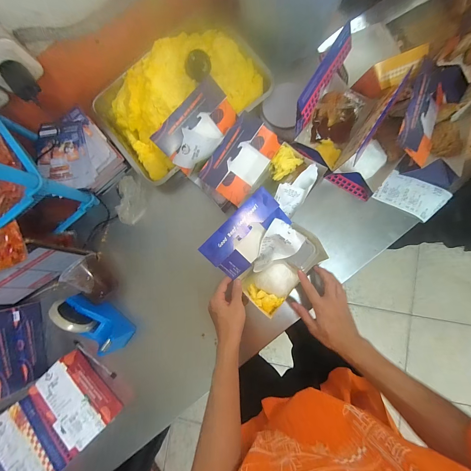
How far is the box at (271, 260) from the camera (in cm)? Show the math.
Edges: (229, 217), (298, 284)
Physical span: about 19.7 cm
Span in pixels = sqrt((298 - 229)^2 + (284 - 217)^2) = 96 px
Focal length: about 240 px
Distance = focal length * physical span / span in pixels = 240 * 19.7 / 96 = 49.2 cm
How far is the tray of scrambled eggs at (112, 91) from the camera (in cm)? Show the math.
Edges: (118, 150), (247, 44)
Physical span: about 39.6 cm
Span in pixels = sqrt((247 - 118)^2 + (150 - 44)^2) = 167 px
Distance = focal length * physical span / span in pixels = 240 * 39.6 / 167 = 56.9 cm
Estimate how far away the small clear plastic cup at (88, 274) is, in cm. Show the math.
Edges: (59, 283), (98, 254)
Physical span: about 11.4 cm
Span in pixels = sqrt((98 - 59)^2 + (283 - 254)^2) = 49 px
Distance = focal length * physical span / span in pixels = 240 * 11.4 / 49 = 55.8 cm
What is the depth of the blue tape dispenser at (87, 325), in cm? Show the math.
Edges: (59, 301), (125, 346)
Physical span: about 18.0 cm
Span in pixels = sqrt((125 - 59)^2 + (346 - 301)^2) = 80 px
Distance = focal length * physical span / span in pixels = 240 * 18.0 / 80 = 54.0 cm
